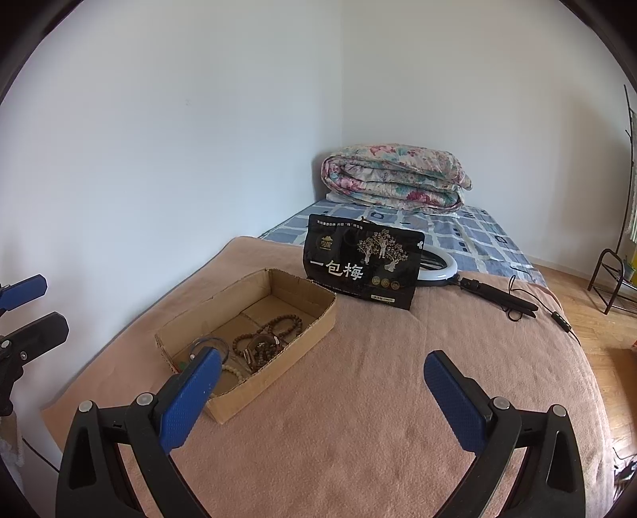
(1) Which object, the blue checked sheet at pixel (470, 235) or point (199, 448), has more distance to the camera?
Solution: The blue checked sheet at pixel (470, 235)
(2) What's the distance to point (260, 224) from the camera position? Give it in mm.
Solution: Roughly 842 millimeters
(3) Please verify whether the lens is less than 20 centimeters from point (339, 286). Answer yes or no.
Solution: No
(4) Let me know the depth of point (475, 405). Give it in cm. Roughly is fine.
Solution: Roughly 6 centimeters
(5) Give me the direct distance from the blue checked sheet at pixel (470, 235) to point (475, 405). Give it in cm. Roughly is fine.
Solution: Roughly 100 centimeters
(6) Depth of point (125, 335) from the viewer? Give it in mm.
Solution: Roughly 366 millimeters
